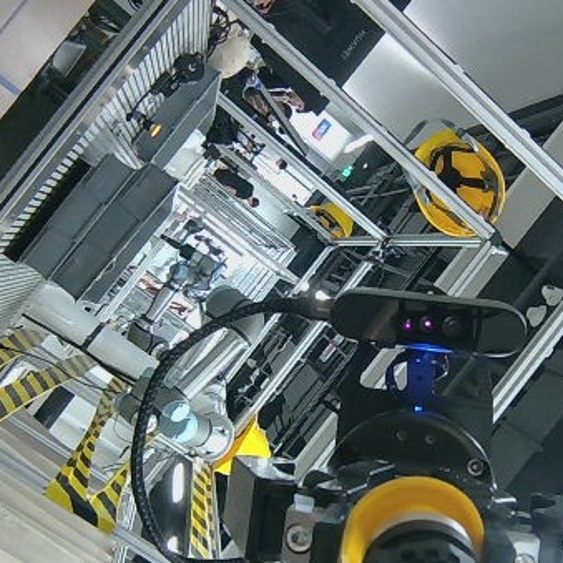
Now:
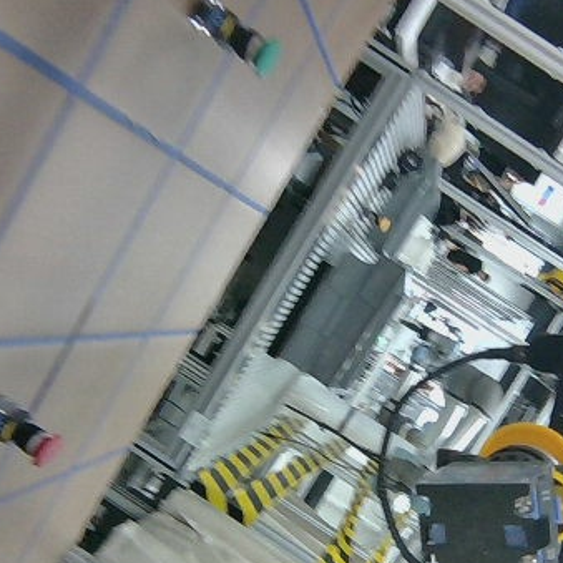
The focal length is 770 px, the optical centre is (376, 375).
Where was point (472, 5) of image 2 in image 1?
out of view
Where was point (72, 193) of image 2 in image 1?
out of view
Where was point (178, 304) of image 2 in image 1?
out of view
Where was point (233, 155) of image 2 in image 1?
out of view
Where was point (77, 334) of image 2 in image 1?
out of view
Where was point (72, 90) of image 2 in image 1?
out of view
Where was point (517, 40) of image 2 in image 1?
out of view
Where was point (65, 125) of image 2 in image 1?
out of view
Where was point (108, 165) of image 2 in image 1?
out of view
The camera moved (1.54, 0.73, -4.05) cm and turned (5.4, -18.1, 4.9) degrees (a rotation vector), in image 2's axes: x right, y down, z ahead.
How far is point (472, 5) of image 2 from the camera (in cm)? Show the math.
Match in image 1: out of view, so can't triangulate
Estimated depth ≈ 120.9 cm
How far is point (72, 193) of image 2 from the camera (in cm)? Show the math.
Match in image 1: out of view, so can't triangulate
Estimated depth ≈ 69.6 cm
